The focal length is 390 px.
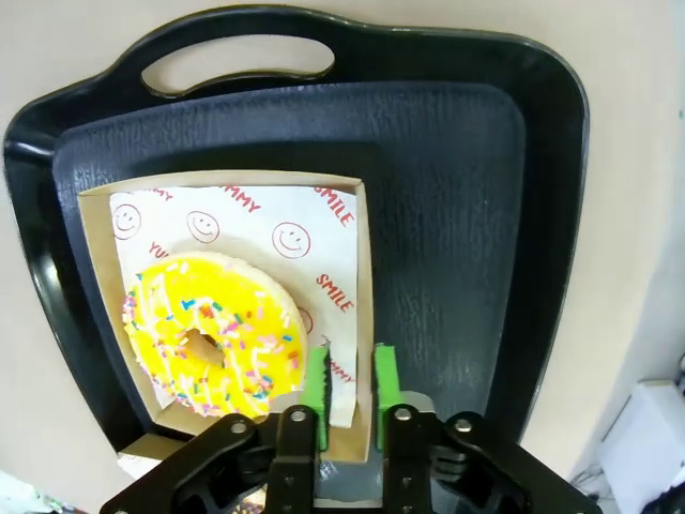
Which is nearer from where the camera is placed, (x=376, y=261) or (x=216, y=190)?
(x=216, y=190)

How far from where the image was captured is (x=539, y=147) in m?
0.150

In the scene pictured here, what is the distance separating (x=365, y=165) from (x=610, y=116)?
0.127 meters

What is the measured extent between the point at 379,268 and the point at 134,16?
0.591 feet

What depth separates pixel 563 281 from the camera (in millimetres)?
156

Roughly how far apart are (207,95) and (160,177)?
43 millimetres

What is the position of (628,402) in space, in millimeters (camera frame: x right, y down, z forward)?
(1283, 614, 1332)

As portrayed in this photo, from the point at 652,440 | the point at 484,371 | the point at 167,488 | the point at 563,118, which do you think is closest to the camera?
the point at 167,488

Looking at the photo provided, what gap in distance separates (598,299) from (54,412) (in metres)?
0.462

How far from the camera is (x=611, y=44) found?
134 mm

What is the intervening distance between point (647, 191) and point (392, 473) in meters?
0.196

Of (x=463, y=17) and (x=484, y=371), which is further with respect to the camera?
(x=484, y=371)

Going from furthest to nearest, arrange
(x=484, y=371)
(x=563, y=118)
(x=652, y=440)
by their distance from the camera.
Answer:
1. (x=652, y=440)
2. (x=484, y=371)
3. (x=563, y=118)

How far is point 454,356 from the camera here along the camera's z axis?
207 mm

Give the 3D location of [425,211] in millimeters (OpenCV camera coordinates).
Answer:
(38, -25, 174)

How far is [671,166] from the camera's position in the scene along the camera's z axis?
15.4 cm

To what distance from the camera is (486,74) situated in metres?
0.141

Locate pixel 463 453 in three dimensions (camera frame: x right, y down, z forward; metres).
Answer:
(0.030, 0.047, 0.087)

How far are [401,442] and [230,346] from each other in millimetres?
93

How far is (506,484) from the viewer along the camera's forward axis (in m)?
0.074

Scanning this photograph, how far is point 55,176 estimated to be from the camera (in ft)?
0.579

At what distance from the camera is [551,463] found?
0.836 ft

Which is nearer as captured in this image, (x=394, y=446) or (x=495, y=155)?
(x=394, y=446)
